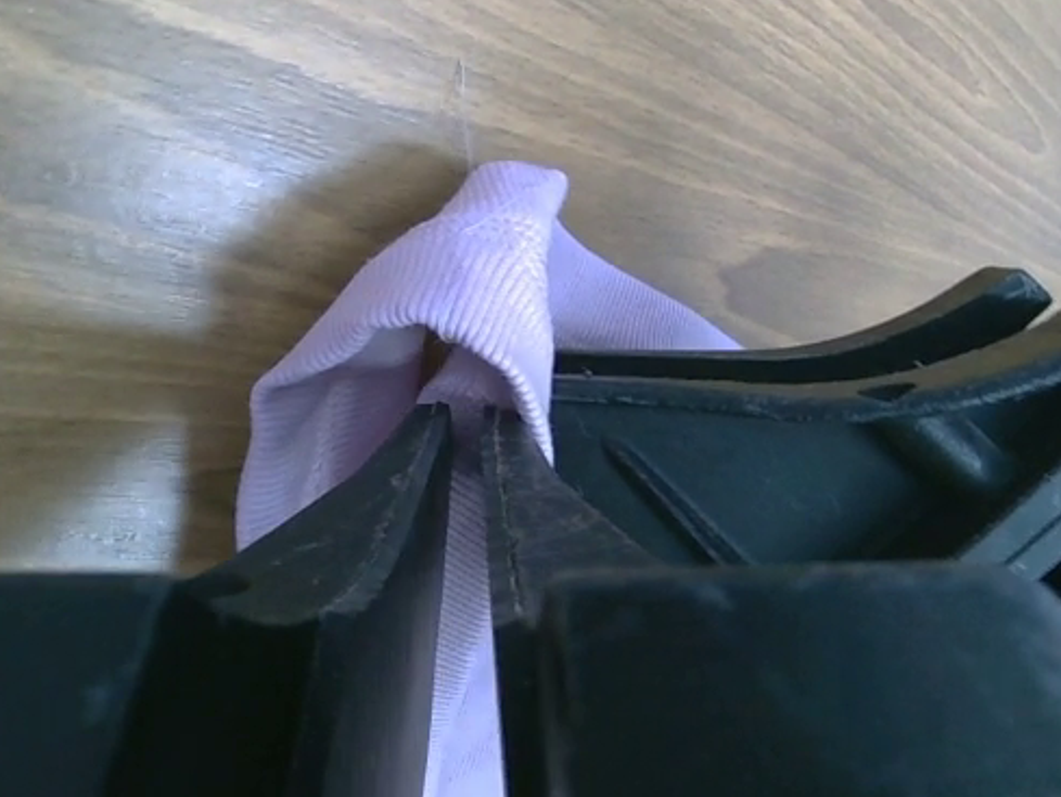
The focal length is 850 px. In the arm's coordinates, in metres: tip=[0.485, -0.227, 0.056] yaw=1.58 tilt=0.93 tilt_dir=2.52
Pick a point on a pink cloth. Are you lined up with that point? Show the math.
Pink cloth: pixel (489, 274)
Where the gripper would land if lowered vertically: (465, 421)
Gap right in the image ≈ 0.001 m
Gap up in the image ≈ 0.027 m
Image right, in the arm's axes = (cos(yaw), sin(yaw)) = (cos(1.58), sin(1.58)) = (-0.009, 1.000)
Image up, in the arm's axes = (-sin(yaw), cos(yaw)) = (-1.000, -0.009)
Move = gap right × image right + gap up × image up = 0.001 × (-0.009, 1.000) + 0.027 × (-1.000, -0.009) = (-0.027, 0.001) m
Target = tip + move = (0.485, -0.227) + (-0.027, 0.001) = (0.458, -0.226) m
Length of the move = √((-0.027)² + 0.001²) = 0.027 m
Lined up (within 0.02 m)? 0.027 ≥ 0.02, so no
